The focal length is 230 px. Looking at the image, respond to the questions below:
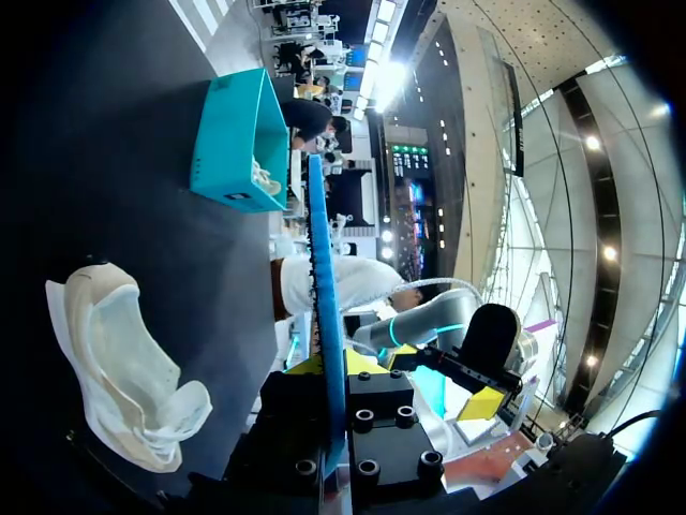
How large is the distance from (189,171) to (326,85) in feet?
16.768

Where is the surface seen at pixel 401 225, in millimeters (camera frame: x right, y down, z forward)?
(1842, -1125, 6659)

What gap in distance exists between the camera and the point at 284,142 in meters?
0.712

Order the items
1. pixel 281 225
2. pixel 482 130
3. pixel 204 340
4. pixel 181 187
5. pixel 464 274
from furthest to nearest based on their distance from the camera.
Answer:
1. pixel 464 274
2. pixel 482 130
3. pixel 281 225
4. pixel 204 340
5. pixel 181 187

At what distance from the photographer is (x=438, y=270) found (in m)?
6.694

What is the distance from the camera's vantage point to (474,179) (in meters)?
4.797

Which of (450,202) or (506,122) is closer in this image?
(506,122)

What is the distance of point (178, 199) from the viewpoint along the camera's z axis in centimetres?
33.0

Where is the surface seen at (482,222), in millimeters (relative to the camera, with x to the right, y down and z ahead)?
(3769, -1069, 5105)

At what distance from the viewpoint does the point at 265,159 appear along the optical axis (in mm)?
713

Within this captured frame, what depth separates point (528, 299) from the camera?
4.091 m

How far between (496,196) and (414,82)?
4.454 metres

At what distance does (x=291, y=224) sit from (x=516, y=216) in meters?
5.392

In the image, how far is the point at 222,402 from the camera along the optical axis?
0.425 m

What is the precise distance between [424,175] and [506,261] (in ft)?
11.588

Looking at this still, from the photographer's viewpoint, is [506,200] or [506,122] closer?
[506,122]

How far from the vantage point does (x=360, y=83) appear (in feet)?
17.387

